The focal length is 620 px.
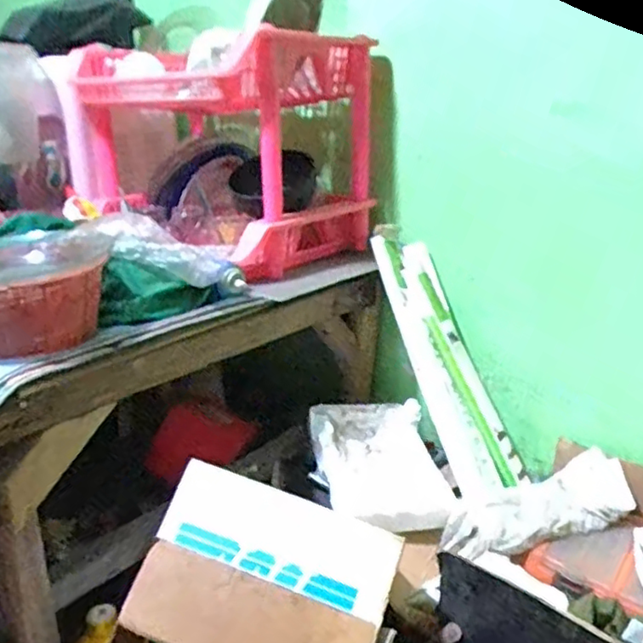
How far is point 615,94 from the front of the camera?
2.854 feet

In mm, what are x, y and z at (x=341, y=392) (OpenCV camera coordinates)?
(40, 143, 1251)

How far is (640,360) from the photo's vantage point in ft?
3.012

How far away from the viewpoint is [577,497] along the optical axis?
0.938m

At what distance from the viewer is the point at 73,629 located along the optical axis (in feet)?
2.914

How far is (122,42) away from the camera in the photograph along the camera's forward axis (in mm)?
1164

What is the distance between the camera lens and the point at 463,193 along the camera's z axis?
3.368 feet

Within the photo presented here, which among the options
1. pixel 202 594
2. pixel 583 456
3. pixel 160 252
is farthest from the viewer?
pixel 583 456

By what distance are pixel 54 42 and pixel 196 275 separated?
52.9cm

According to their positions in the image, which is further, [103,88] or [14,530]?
[103,88]

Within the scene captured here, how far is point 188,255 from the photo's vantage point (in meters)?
0.796

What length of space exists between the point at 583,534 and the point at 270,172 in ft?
2.229

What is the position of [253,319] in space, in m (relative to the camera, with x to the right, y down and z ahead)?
(-0.097, -0.003, 0.891)

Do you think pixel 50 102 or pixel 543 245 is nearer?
pixel 543 245

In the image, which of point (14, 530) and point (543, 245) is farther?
point (543, 245)

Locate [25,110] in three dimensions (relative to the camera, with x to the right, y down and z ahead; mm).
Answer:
(-504, -360, 1058)

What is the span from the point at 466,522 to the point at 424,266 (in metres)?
0.399

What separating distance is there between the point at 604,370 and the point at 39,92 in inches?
41.54

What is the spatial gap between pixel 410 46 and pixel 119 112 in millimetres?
516

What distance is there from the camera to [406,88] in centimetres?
100.5

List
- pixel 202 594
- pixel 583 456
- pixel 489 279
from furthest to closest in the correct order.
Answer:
pixel 489 279, pixel 583 456, pixel 202 594

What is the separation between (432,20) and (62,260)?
0.647m

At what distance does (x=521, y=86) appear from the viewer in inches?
36.51
